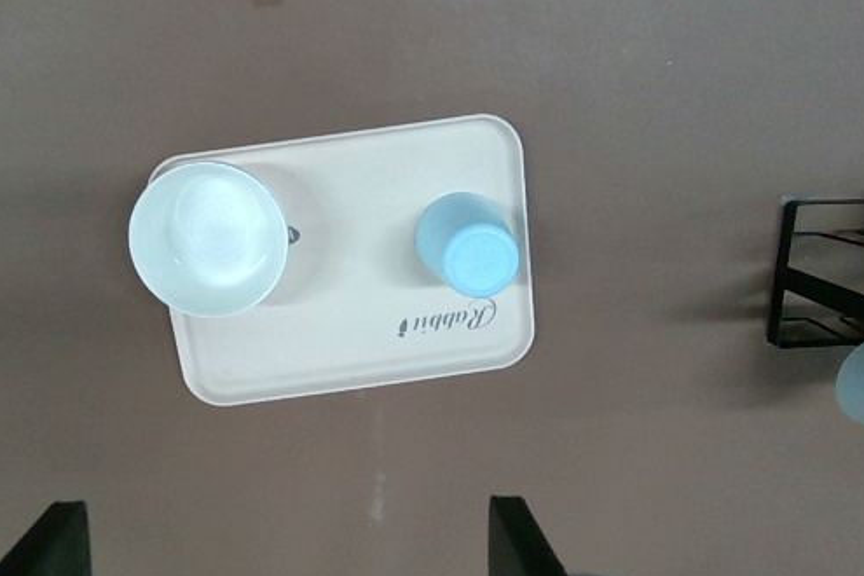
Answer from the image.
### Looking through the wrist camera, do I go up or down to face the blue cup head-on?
That's a move up.

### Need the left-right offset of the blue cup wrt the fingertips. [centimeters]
Probably 10.1 centimetres right.

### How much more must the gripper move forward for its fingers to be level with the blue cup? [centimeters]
Approximately 32.6 centimetres.

